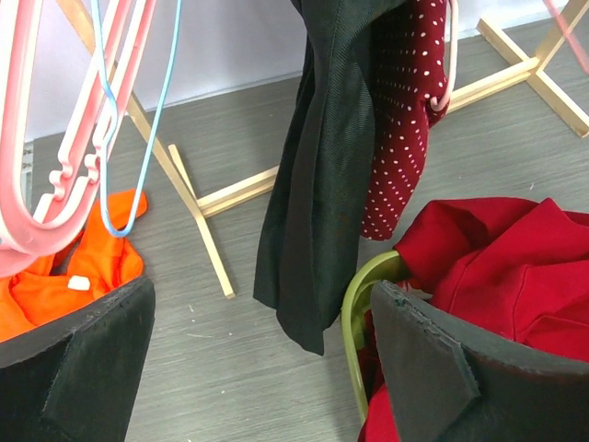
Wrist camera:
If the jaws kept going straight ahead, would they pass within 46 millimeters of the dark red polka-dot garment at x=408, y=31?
no
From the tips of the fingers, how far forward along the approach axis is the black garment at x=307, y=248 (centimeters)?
Something like 8.8 centimeters.
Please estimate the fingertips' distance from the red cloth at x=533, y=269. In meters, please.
Roughly 0.254 meters.
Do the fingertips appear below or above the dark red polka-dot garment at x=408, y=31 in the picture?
In the picture, the fingertips are below the dark red polka-dot garment at x=408, y=31.
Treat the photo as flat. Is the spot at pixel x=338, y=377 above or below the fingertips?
The spot at pixel x=338, y=377 appears below the fingertips in the photo.
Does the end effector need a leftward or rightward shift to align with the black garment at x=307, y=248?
Should be right.
